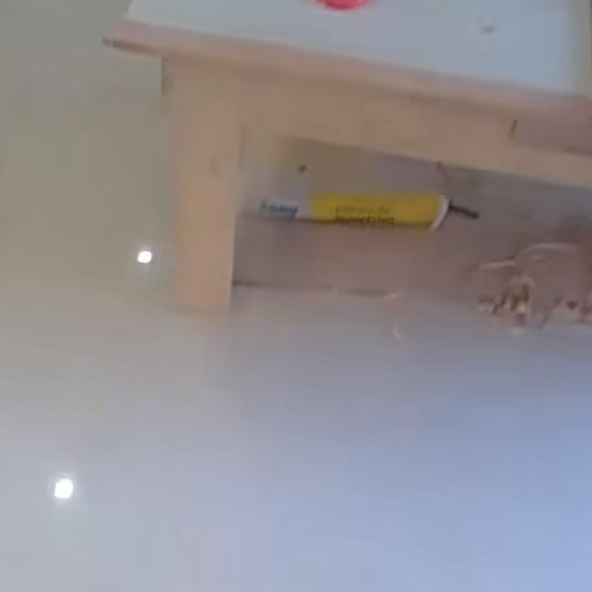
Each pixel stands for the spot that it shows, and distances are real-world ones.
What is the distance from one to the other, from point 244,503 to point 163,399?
32.4 centimetres

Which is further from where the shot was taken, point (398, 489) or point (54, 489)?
point (398, 489)

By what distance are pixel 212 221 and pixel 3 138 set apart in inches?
31.89

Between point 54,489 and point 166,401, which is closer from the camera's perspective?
point 54,489

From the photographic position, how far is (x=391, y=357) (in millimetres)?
2155

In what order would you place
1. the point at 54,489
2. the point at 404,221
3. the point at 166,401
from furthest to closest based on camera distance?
the point at 404,221 > the point at 166,401 > the point at 54,489

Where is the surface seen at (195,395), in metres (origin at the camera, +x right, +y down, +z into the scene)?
(-0.234, 0.231, 1.987)

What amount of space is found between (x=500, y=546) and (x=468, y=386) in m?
0.397

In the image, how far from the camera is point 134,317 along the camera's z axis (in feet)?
6.872

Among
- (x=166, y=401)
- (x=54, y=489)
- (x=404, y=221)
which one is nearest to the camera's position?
(x=54, y=489)

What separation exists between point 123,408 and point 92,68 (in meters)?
0.980

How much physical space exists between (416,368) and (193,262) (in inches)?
26.60

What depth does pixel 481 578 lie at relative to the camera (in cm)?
214.3

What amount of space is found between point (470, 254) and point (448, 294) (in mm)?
140

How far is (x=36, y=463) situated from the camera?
180.8cm

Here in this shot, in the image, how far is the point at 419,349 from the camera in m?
2.157

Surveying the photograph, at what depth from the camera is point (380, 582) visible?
2.149 metres

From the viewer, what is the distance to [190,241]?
5.822 feet

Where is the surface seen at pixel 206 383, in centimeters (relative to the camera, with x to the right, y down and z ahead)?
(-20.7, 20.4, 199.3)

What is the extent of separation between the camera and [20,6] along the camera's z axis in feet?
7.869

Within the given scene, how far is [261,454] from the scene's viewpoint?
2.038 meters

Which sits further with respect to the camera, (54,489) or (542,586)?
(542,586)

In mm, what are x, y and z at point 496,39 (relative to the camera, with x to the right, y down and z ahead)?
(323, -415, 1448)
